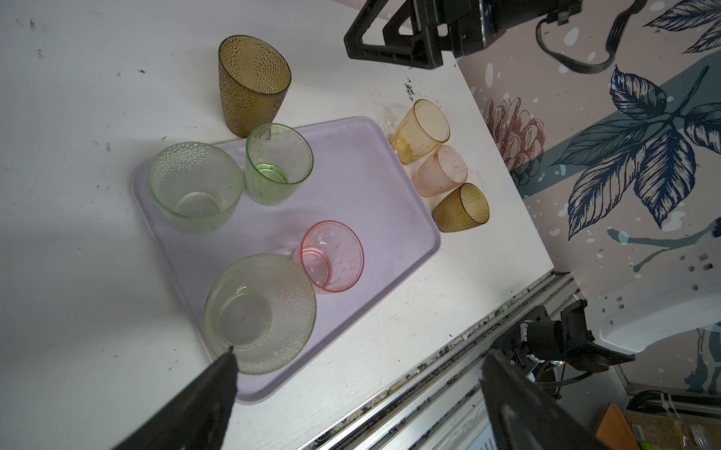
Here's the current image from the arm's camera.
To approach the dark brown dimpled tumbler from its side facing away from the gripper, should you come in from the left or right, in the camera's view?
left
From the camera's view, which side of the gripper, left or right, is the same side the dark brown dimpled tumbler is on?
left
